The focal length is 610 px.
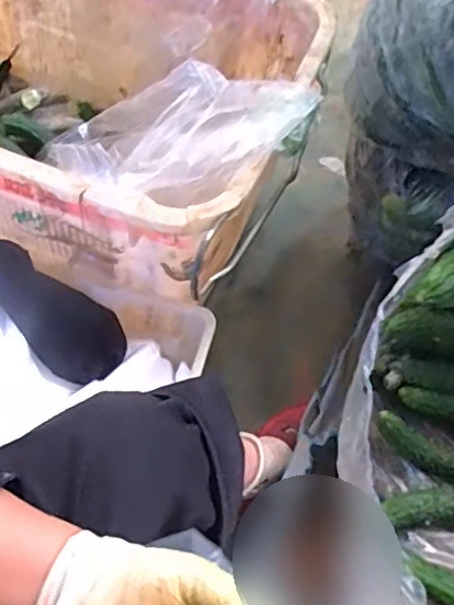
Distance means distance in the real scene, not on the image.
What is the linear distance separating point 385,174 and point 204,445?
0.44 meters

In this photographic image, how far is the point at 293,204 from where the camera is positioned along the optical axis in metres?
1.21

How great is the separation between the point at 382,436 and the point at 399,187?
0.30 meters

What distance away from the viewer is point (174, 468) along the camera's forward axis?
0.47m

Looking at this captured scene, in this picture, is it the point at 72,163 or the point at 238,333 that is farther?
the point at 238,333

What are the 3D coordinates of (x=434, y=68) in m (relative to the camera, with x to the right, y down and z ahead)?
(0.202, -0.231, 0.647)

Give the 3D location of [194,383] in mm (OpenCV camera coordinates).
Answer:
(-35, 82, 610)

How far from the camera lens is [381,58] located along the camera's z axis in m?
0.72

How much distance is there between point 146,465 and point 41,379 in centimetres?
33.1

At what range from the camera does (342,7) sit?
1477mm

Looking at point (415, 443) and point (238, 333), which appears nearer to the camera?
point (415, 443)

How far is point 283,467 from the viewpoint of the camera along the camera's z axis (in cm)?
74.5

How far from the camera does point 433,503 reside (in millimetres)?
699

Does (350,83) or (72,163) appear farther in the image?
(350,83)

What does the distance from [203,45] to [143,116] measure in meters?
0.17

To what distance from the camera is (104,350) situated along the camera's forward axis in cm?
78.2

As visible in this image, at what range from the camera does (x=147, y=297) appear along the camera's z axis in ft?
2.67

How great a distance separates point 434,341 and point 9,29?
89.5 centimetres

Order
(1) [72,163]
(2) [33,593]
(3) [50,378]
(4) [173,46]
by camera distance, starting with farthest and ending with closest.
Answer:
(4) [173,46]
(3) [50,378]
(1) [72,163]
(2) [33,593]

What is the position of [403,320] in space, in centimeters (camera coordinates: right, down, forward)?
(18.7, 2.2, 69.0)

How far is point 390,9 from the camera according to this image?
71.8 cm

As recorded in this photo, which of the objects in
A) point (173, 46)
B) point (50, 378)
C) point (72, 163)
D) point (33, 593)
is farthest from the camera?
point (173, 46)

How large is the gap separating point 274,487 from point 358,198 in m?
0.41
